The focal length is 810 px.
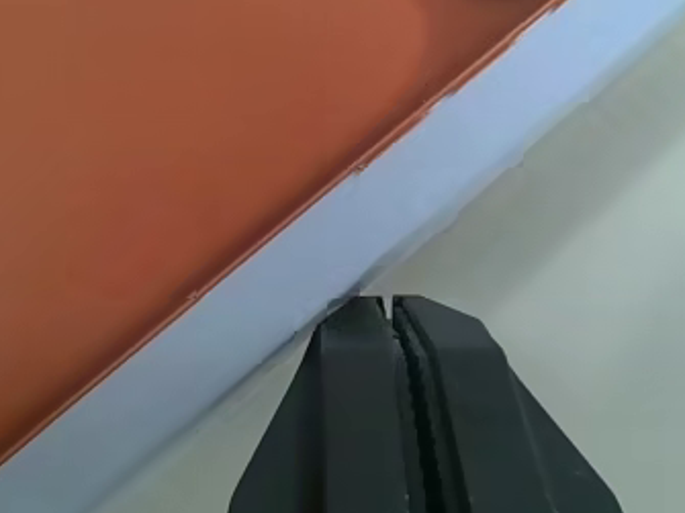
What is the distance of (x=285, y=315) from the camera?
0.087 meters

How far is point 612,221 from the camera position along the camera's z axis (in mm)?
123

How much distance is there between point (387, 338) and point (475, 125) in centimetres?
2.8

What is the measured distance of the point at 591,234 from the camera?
0.122 m

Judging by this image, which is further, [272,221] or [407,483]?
[272,221]

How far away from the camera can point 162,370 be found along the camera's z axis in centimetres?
8.4

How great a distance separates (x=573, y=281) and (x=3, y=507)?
8.3cm

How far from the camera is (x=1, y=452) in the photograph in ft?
0.297

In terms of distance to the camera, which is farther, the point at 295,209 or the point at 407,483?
the point at 295,209

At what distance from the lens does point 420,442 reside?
7.1 centimetres

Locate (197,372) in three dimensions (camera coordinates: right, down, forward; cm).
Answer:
(-1.5, 1.2, 8.5)

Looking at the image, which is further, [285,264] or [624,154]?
[624,154]

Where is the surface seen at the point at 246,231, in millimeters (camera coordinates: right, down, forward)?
(-12, -3, 99)

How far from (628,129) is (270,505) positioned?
8.7cm

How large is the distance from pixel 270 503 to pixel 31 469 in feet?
0.100

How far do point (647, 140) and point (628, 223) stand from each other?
0.013m

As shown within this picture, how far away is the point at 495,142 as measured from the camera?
0.092 m

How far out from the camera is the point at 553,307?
0.120m

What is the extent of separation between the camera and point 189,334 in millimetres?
86

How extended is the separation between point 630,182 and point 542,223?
1.6 cm

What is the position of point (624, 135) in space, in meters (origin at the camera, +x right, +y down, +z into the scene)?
(0.043, -0.018, 0.124)
